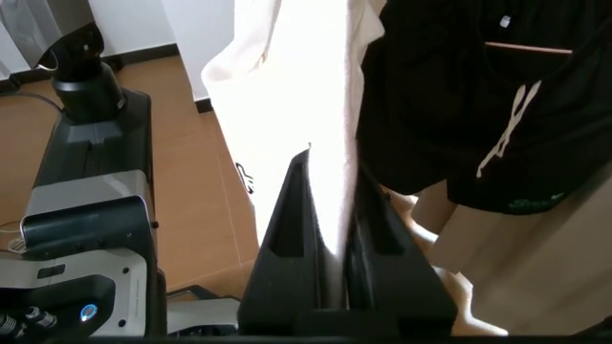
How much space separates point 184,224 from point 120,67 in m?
1.484

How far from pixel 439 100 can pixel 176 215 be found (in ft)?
3.996

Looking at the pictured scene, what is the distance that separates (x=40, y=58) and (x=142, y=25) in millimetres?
1924

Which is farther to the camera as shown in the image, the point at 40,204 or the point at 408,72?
the point at 408,72

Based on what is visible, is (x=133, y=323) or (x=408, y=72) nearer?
(x=133, y=323)

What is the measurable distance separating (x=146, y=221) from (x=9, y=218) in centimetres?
149.8

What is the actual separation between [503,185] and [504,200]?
0.153ft

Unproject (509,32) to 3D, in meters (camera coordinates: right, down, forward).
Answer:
(0.300, -0.207, 0.446)

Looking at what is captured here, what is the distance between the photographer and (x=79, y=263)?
0.357 m

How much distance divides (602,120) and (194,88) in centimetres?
172.9

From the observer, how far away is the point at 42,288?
1.112 ft

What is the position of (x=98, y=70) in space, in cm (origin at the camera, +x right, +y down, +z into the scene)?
(-31.0, -15.5, 45.1)

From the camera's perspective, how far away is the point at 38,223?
0.375m

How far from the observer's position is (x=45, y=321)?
12.65 inches

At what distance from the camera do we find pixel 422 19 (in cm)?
48.5

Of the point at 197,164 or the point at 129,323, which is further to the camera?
the point at 197,164

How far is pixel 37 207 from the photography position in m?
0.380

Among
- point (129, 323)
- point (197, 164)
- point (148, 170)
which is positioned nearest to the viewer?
point (129, 323)

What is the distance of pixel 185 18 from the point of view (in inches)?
57.82

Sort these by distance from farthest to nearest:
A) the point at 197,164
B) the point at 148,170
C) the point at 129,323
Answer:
the point at 197,164 → the point at 148,170 → the point at 129,323

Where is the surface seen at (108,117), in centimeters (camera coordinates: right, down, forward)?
(-31.2, -9.0, 48.1)

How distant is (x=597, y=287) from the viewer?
63.7cm

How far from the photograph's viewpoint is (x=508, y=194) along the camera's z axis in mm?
608
